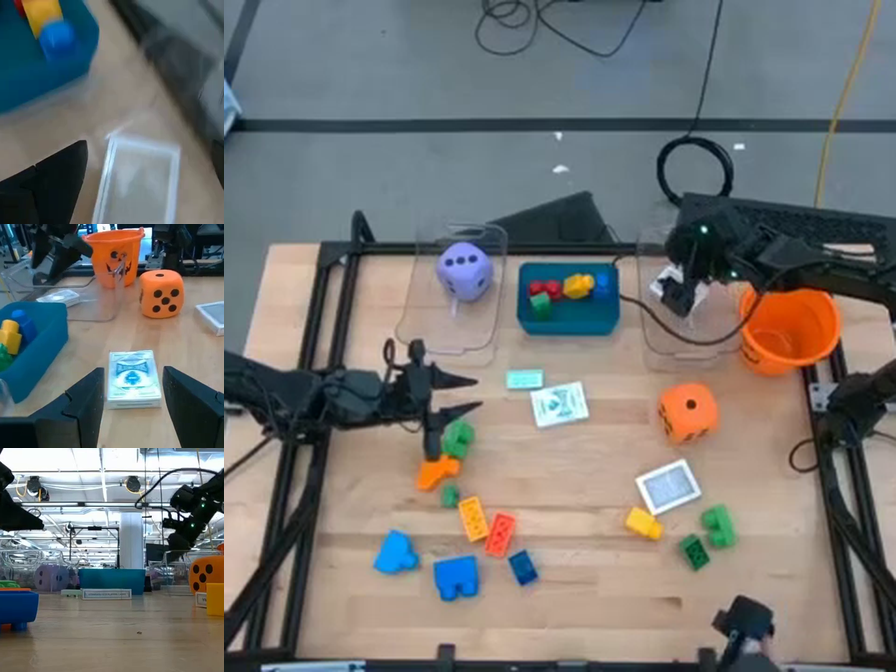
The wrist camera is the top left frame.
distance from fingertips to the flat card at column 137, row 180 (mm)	76
